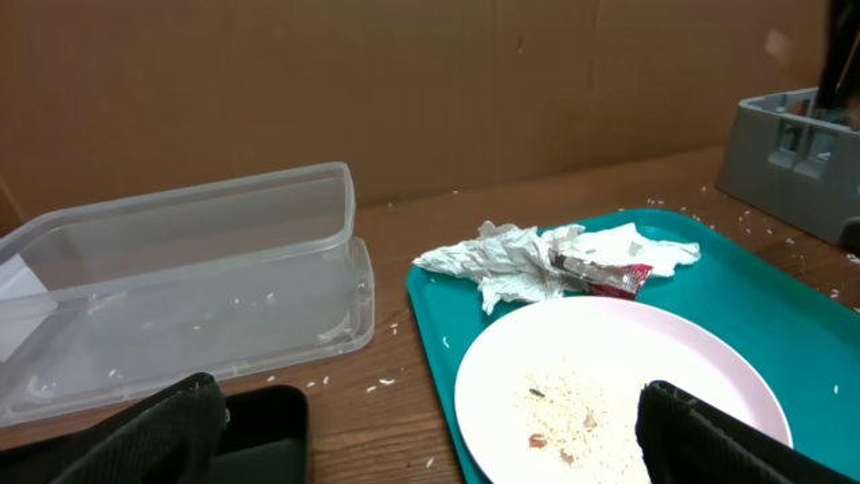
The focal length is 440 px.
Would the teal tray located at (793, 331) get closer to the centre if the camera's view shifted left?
No

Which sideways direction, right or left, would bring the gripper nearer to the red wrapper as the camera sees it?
Right

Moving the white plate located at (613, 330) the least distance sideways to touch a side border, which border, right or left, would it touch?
Right

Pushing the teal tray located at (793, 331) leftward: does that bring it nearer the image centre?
Yes

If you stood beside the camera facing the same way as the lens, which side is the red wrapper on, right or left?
Right

